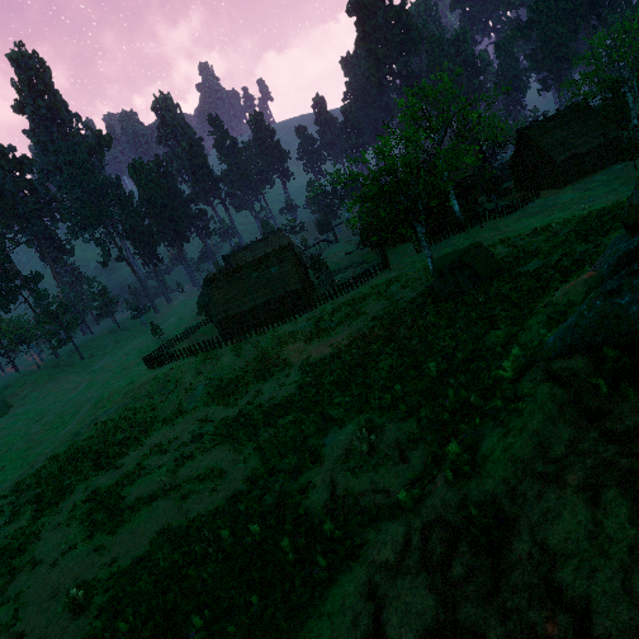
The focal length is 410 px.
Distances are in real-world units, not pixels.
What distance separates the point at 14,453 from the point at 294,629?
4276 cm

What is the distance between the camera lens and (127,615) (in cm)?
1104

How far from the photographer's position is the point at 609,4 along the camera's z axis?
83337mm

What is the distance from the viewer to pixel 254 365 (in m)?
33.0

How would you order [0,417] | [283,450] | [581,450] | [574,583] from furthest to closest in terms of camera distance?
[0,417] → [283,450] → [581,450] → [574,583]

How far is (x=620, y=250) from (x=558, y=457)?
14.7 ft

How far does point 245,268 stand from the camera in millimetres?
51844

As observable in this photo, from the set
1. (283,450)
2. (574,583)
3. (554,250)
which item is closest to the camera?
(574,583)

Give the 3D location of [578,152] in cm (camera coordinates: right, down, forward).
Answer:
(2940, -1908, 4847)

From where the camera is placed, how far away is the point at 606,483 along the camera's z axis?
17.7ft

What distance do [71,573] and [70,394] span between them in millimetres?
45496

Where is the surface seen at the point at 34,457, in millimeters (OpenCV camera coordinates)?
(-25286, 12209, 34334)

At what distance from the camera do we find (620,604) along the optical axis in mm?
4510

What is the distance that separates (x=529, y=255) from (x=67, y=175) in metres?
83.3

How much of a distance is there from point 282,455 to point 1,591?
13893mm

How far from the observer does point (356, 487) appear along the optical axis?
35.4 ft

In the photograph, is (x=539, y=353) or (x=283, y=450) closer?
(x=539, y=353)

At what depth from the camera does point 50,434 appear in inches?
1540

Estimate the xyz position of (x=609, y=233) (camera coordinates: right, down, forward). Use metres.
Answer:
(11.99, -3.58, 17.85)

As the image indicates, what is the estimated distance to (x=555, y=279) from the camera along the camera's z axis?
16.7m

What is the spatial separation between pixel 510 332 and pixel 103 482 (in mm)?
23360

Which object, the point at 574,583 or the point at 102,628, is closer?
the point at 574,583

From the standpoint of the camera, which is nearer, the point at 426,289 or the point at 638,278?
the point at 638,278
